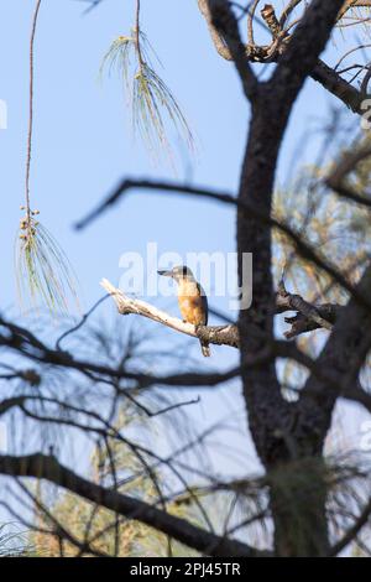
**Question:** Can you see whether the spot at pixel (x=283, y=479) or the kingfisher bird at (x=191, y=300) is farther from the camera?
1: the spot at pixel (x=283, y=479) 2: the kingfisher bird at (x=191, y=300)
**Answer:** 2

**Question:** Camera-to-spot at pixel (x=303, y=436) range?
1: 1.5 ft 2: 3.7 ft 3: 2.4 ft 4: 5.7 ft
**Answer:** 4

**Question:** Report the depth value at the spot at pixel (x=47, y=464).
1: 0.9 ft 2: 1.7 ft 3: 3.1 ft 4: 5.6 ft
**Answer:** 4

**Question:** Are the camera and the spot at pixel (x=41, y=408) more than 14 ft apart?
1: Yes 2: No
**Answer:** 2

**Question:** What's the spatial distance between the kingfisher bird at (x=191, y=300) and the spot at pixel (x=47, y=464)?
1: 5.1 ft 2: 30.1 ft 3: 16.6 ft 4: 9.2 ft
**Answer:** 1

